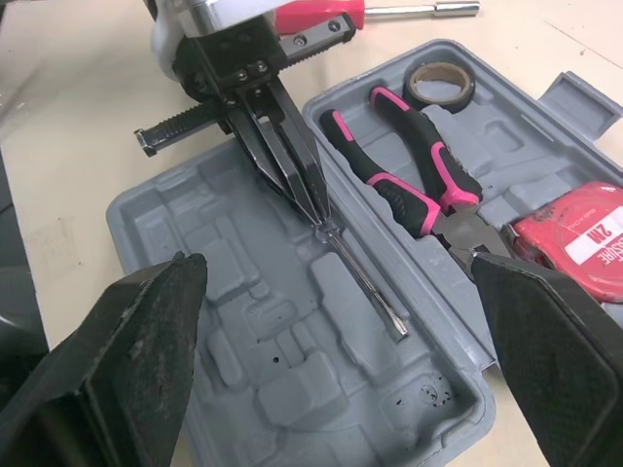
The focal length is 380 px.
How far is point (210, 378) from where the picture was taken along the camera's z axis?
17.2 centimetres

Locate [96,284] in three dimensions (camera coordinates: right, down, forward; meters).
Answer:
(-0.121, 0.029, 0.213)

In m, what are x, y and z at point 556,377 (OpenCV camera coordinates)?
(0.042, 0.025, 0.066)

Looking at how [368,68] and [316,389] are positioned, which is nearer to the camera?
[316,389]

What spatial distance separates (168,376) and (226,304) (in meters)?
0.116

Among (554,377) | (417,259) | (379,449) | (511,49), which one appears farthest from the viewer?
(511,49)

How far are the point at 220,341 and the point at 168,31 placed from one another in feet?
0.462

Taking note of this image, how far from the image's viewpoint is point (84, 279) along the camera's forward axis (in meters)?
0.215

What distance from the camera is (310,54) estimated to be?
191 mm

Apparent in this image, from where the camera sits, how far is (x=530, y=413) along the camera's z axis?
7.4 centimetres

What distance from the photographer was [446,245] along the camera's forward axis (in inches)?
7.65

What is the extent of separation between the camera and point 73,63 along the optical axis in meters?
0.315

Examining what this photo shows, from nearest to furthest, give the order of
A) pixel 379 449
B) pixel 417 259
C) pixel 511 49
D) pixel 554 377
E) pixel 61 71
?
pixel 554 377
pixel 379 449
pixel 417 259
pixel 511 49
pixel 61 71

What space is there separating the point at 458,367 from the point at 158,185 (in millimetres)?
184

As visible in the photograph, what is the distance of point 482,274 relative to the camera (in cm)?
9.3

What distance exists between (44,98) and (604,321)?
369 mm

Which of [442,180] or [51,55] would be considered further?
[51,55]

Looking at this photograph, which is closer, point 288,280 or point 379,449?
point 379,449

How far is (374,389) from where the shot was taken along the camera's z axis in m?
0.165

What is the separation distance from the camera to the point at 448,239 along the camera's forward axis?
192 millimetres

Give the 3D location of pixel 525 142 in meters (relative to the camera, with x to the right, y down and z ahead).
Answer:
(0.122, -0.052, 0.219)

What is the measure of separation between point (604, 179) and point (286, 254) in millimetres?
170
